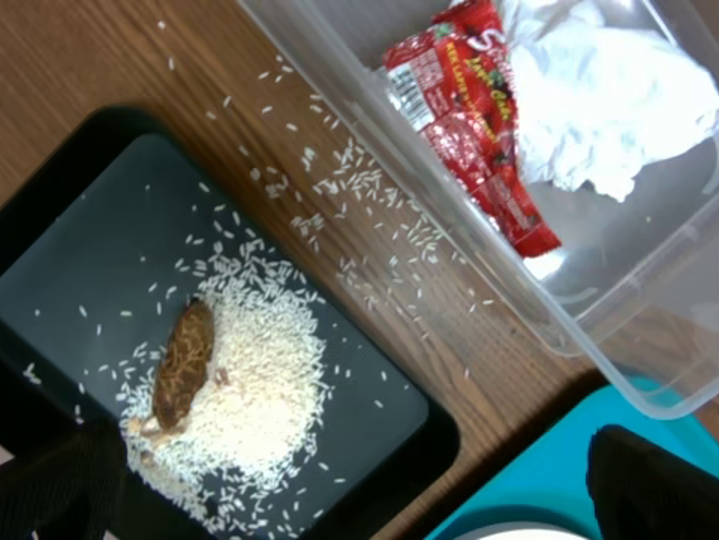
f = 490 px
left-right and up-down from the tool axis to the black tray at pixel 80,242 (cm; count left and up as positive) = 16.3, -3.6
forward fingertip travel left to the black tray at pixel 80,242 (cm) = 19.0
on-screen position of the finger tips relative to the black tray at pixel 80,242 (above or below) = below
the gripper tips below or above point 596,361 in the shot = below
